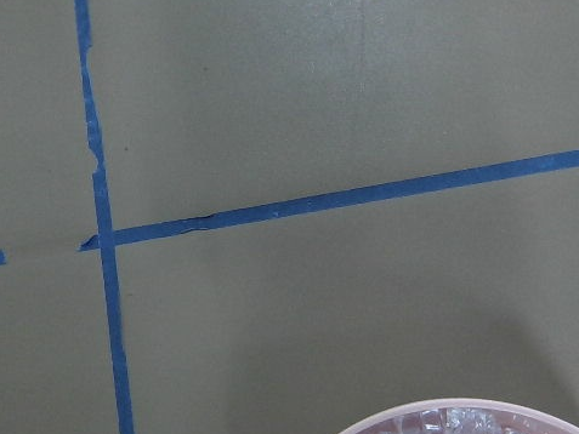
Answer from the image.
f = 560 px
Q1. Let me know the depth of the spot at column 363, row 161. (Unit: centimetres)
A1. 35.6 cm

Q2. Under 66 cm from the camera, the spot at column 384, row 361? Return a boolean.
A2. true

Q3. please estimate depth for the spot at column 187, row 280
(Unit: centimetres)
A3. 36.3 cm

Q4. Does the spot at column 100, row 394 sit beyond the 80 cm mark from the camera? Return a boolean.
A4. false

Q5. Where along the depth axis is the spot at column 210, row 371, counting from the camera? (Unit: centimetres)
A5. 35.3 cm

